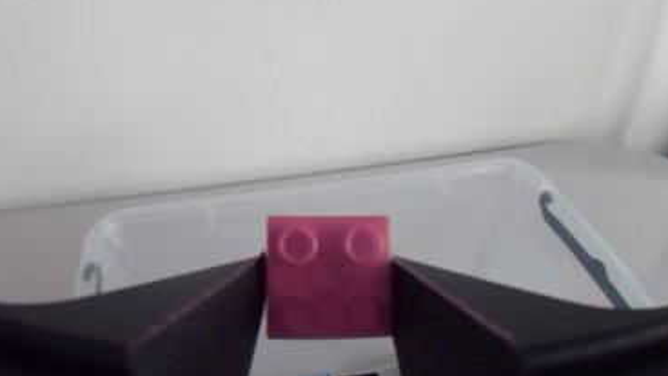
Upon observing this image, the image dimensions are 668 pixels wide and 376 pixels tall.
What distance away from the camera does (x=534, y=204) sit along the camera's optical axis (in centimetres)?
25.4

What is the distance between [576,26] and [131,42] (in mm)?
613

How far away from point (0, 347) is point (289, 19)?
422 millimetres

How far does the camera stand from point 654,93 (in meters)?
0.687

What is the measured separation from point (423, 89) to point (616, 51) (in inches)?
15.92

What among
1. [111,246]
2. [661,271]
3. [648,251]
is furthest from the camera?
[648,251]

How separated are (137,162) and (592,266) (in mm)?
475

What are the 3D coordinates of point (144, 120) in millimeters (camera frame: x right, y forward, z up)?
(-218, 432, 74)

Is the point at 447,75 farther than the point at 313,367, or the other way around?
the point at 447,75

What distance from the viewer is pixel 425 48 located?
0.479 m

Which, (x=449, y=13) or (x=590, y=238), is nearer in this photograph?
(x=590, y=238)

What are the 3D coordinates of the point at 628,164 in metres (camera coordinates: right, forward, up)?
(0.532, 0.604, 0.031)

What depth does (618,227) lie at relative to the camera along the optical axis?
47.6 centimetres

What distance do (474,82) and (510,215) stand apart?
0.319m

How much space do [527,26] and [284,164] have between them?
0.387 meters

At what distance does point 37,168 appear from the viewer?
420 millimetres

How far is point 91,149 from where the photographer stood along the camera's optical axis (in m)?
0.431

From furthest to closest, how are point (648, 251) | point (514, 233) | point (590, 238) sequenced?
1. point (648, 251)
2. point (514, 233)
3. point (590, 238)

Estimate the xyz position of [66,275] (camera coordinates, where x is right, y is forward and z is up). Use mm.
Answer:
(-287, 370, -100)

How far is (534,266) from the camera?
25.7 cm

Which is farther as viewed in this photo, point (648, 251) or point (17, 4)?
point (648, 251)

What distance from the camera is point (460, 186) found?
257 millimetres

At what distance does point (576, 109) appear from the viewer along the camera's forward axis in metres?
0.633
